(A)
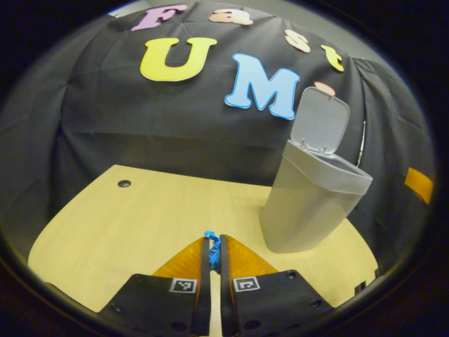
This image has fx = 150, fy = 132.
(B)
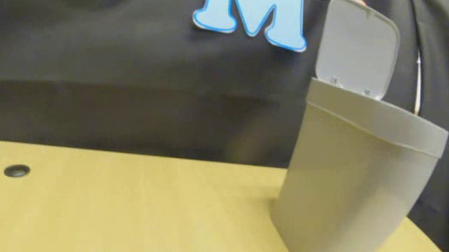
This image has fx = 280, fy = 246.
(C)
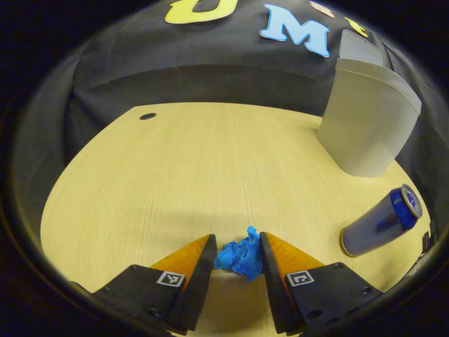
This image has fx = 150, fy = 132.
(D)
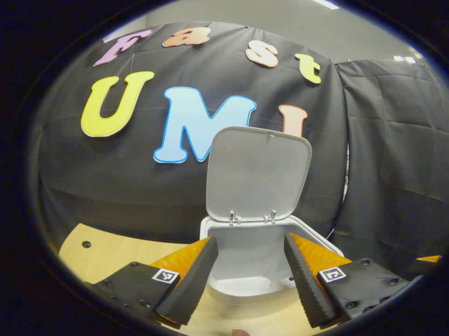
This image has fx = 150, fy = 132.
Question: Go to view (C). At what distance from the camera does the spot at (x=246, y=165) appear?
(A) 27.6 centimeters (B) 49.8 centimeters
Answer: (A)

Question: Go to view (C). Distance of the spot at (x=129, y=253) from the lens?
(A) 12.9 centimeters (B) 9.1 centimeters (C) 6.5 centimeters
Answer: (A)

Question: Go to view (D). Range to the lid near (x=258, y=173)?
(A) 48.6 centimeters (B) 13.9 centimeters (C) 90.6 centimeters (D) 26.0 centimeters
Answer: (D)

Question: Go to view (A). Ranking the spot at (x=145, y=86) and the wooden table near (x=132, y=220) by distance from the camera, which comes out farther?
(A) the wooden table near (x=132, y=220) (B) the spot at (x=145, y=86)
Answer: (B)

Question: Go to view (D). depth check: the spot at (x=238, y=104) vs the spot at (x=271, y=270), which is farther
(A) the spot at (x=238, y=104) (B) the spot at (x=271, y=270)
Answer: (A)

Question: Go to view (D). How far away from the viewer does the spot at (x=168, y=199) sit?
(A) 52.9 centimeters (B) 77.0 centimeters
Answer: (A)

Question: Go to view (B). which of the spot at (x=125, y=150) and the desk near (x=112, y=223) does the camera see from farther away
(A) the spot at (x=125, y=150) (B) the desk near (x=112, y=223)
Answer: (A)

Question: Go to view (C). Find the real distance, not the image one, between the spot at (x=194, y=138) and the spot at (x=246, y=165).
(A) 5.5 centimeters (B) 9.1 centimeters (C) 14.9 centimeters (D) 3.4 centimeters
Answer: (C)

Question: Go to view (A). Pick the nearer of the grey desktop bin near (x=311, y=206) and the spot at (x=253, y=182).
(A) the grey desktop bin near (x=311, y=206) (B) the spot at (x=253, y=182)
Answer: (A)

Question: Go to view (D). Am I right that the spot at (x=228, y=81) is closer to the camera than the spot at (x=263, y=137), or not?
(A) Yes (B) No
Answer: (B)

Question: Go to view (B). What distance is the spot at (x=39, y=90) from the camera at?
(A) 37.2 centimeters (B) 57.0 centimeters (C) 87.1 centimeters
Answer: (B)

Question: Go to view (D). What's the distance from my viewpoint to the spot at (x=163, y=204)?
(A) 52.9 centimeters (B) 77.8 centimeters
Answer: (A)

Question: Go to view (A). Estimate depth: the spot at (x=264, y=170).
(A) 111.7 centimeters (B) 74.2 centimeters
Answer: (B)

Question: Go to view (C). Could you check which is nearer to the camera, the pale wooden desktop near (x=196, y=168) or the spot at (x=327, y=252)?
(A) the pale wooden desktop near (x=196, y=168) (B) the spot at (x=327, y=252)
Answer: (B)

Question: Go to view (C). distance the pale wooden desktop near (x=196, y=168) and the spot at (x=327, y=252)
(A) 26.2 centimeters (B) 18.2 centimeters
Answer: (A)

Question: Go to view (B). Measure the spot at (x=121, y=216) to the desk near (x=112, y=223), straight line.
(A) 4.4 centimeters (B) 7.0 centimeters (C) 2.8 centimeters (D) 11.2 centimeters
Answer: (C)

